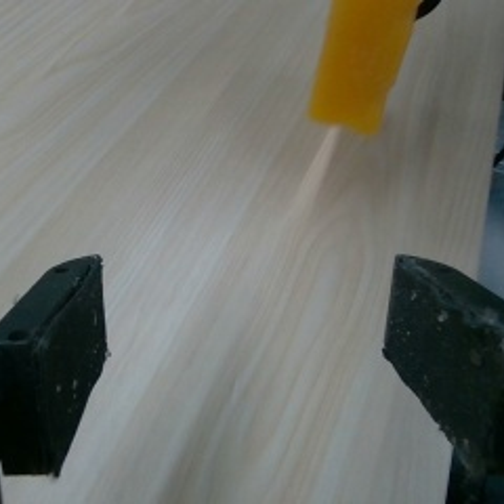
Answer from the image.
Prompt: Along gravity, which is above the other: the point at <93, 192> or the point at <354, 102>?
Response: point at <354, 102>

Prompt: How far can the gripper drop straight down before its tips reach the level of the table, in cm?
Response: 7.4

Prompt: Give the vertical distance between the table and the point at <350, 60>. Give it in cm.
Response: 7.8

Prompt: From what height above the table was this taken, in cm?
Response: 16.9

